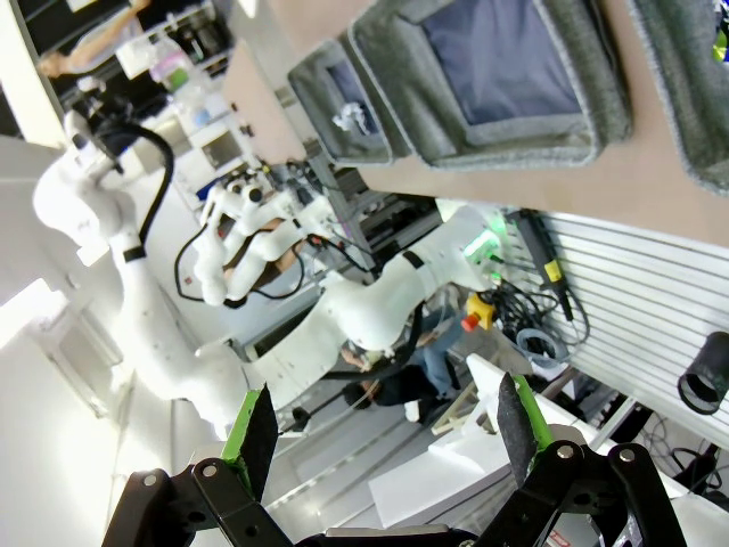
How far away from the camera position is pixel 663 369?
614 millimetres

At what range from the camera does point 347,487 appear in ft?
12.472

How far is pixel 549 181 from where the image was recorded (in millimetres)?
458

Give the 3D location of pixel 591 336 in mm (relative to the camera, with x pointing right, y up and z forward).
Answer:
(477, -111, 777)

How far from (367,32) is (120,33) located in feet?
9.022

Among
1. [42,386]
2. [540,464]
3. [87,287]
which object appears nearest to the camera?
[540,464]

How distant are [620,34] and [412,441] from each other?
4181 mm

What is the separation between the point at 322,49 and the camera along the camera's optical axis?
24.95 inches

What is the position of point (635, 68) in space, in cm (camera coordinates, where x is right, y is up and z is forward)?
(23.1, 18.2, 26.5)

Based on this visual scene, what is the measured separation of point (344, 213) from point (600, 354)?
1369 mm

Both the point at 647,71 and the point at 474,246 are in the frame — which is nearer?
the point at 647,71

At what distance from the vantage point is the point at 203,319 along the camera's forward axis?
5586mm

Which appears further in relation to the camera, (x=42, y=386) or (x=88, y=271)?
(x=88, y=271)

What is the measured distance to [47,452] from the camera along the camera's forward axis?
1557 mm

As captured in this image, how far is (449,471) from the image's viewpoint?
3.323 feet

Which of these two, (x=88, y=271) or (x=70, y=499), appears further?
(x=88, y=271)

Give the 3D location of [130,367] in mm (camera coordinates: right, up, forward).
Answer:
(-2022, -728, 3195)

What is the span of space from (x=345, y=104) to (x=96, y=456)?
92.80 inches

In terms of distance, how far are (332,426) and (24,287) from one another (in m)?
3.323

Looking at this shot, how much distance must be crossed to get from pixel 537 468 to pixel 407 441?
13.955 ft

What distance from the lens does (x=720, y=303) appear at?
434 mm

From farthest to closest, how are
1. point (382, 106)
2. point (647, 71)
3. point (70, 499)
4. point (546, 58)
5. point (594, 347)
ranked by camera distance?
1. point (70, 499)
2. point (594, 347)
3. point (382, 106)
4. point (546, 58)
5. point (647, 71)

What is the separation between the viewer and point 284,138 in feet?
6.108
